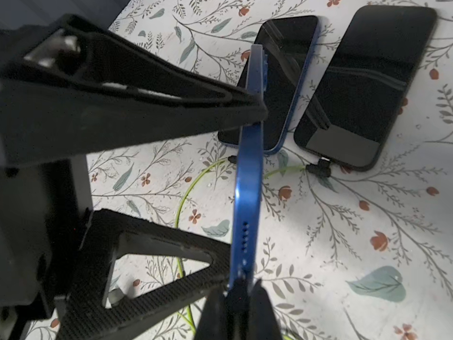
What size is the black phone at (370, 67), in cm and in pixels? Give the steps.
Actual span ≈ 14.8 cm
Edges: (329, 159), (399, 6)
Span in pixels = √((399 − 329)² + (159 − 6)²) = 168 px
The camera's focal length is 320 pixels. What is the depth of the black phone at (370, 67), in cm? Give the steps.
Depth = focal length × actual span / span in pixels = 320 × 14.8 / 168 = 28.2 cm
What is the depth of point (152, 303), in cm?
12.8
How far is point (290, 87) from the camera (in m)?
0.306
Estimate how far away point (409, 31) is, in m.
0.275
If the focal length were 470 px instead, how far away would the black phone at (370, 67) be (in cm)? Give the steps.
Depth = focal length × actual span / span in pixels = 470 × 14.8 / 168 = 41.4 cm
